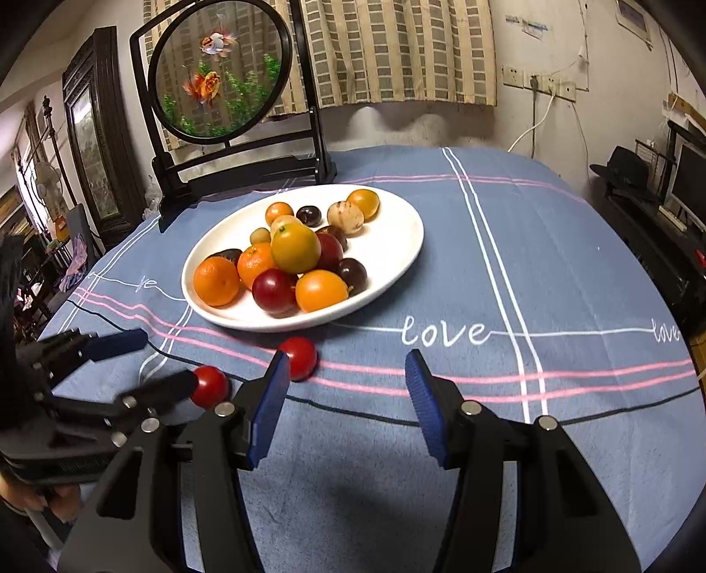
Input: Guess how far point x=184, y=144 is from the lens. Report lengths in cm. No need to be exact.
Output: About 101cm.
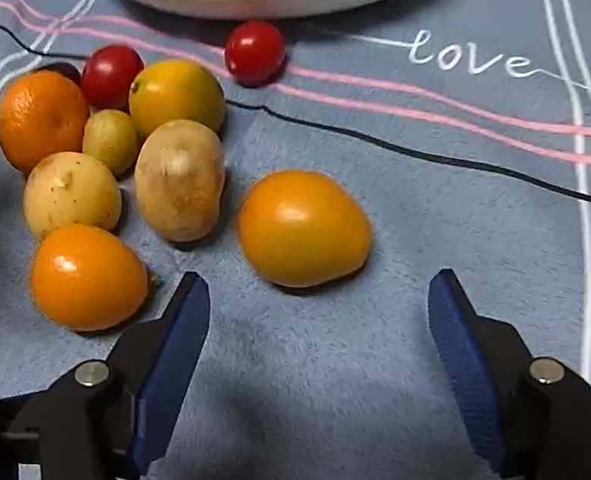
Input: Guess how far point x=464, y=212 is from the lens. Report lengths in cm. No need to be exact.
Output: About 17cm.
